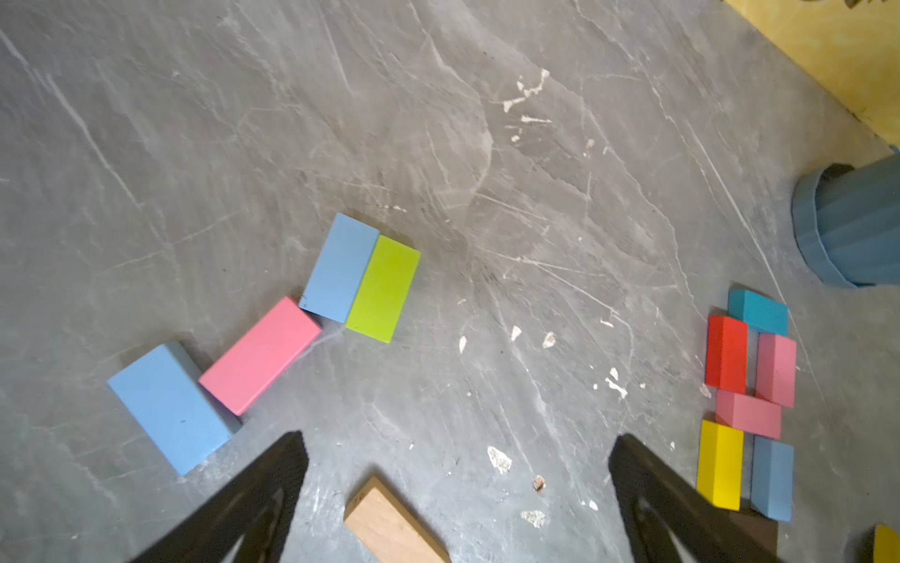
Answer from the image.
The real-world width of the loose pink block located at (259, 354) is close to 29 mm.
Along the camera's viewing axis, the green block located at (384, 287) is 205 mm out.
